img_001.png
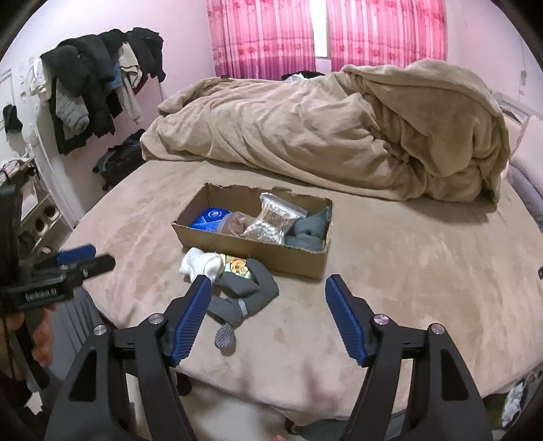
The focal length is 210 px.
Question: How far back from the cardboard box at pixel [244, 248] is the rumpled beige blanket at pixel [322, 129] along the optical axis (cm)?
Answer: It's 12.1 cm deeper.

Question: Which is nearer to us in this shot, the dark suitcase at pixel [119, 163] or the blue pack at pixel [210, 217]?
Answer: The blue pack is closer to the camera.

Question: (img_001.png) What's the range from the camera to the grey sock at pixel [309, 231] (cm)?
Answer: Around 32.1 cm.

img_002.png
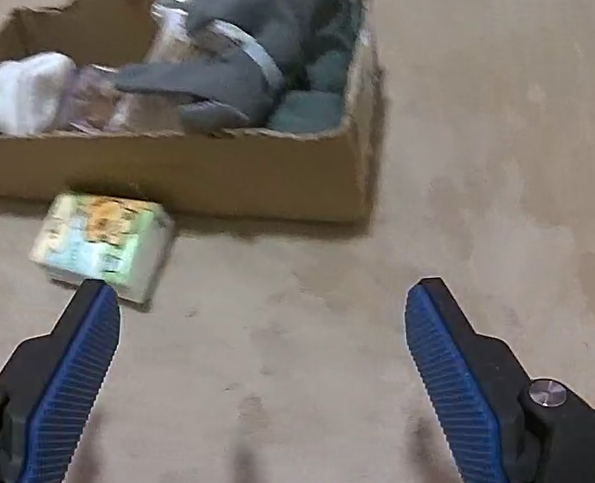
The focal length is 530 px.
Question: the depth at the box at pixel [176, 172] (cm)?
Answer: 23.6 cm from the camera.

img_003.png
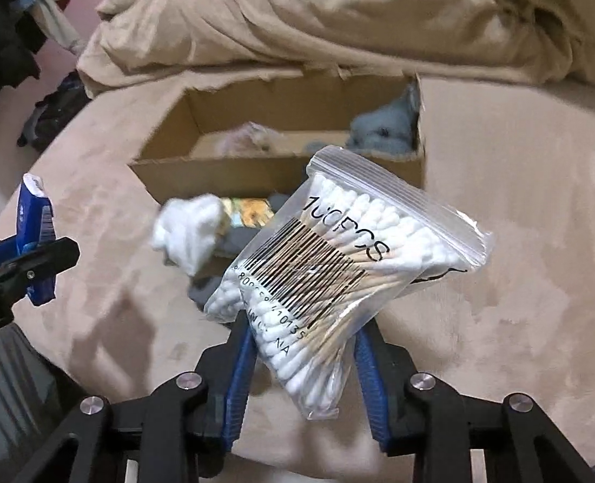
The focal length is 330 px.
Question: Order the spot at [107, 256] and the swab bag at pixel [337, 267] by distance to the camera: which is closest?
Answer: The swab bag at pixel [337, 267] sits closer.

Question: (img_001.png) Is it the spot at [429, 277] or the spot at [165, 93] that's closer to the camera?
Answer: The spot at [429, 277] is nearer.

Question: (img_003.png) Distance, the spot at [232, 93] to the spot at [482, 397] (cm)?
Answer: Roughly 35.4 cm.

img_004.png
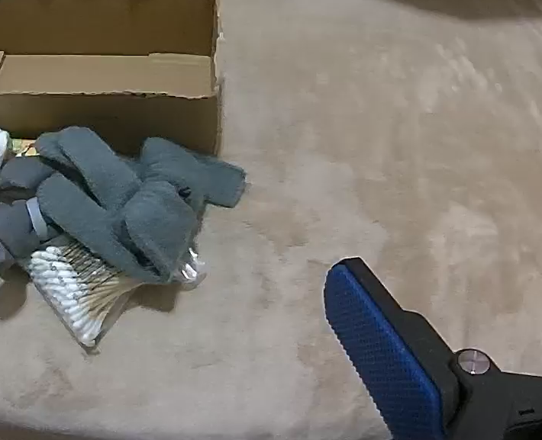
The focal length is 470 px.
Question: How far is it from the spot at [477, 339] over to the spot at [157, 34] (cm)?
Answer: Straight line: 35.3 cm.

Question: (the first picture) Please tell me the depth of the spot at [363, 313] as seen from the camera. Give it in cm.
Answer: About 7.9 cm from the camera.

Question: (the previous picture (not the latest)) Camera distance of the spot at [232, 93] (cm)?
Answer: The depth is 32.5 cm.

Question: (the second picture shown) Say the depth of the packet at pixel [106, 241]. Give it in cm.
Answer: 24.3 cm from the camera.

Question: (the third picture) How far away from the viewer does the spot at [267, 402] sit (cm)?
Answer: It's 21.0 cm away.

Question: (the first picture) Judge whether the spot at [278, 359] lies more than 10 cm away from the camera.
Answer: yes

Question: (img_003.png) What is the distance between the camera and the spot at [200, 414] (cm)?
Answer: Close to 7.1 cm.

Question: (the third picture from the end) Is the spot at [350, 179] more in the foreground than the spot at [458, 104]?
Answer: yes

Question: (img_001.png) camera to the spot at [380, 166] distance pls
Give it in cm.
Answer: Depth: 42.5 cm.

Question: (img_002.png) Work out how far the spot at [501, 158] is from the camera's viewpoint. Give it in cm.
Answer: The camera is 26.4 cm from the spot at [501, 158].

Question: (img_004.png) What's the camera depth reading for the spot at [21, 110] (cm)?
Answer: 27.5 cm or so.

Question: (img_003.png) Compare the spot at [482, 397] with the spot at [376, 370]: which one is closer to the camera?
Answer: The spot at [376, 370] is in front.

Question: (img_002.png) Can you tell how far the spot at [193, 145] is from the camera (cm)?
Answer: The depth is 21.6 cm.

